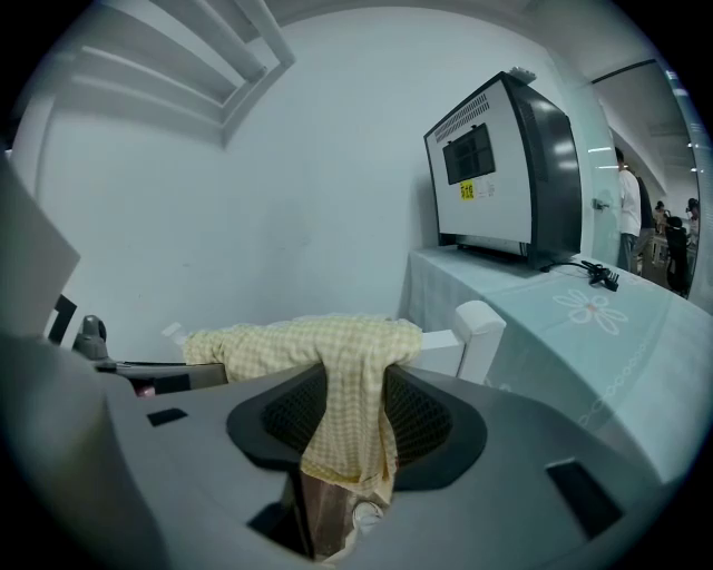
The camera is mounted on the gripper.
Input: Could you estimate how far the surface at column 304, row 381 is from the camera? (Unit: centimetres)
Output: Approximately 8.3 cm
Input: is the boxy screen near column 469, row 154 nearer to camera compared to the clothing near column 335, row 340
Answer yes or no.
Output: No
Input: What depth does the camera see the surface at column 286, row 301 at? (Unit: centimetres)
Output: Approximately 98.3 cm
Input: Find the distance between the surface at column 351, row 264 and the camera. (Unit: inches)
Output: Approximately 34.5 in
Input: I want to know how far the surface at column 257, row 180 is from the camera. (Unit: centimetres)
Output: Approximately 75.9 cm
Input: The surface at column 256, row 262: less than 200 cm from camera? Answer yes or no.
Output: Yes
